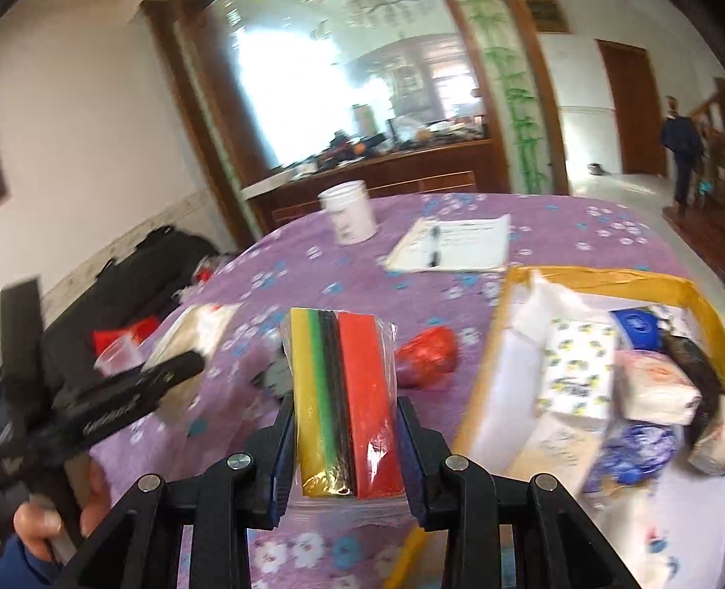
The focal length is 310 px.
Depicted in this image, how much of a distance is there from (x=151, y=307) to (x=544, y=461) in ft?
4.906

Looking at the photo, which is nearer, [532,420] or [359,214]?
[532,420]

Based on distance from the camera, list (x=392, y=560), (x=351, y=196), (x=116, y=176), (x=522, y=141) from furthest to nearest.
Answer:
(x=116, y=176) > (x=522, y=141) > (x=351, y=196) > (x=392, y=560)

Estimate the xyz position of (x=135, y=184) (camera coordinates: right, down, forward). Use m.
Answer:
(-1.242, -0.655, 1.284)

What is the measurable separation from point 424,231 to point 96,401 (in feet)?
1.665

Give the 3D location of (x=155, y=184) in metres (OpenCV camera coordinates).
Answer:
(-1.178, -0.675, 1.404)

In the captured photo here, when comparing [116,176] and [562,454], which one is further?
[116,176]

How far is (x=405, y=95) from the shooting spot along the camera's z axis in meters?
1.110

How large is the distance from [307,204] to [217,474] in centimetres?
140.8

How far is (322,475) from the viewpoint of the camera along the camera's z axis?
8.9cm

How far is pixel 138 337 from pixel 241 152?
3.593ft

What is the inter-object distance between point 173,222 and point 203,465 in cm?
174.0

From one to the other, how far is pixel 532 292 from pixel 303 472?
0.842 feet

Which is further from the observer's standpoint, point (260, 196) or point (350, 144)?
point (260, 196)

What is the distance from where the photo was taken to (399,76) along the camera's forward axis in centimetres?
106.7

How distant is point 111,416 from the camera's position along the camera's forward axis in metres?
0.108

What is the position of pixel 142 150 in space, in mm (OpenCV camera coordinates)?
(-1233, -876, 1285)

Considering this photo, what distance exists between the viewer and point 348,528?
0.490 ft

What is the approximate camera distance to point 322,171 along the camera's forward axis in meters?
1.282

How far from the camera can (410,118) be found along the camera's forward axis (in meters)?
1.115

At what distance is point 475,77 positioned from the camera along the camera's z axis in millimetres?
858

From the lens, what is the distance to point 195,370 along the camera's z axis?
19.0 cm

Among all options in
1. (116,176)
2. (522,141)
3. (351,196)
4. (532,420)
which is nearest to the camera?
(532,420)
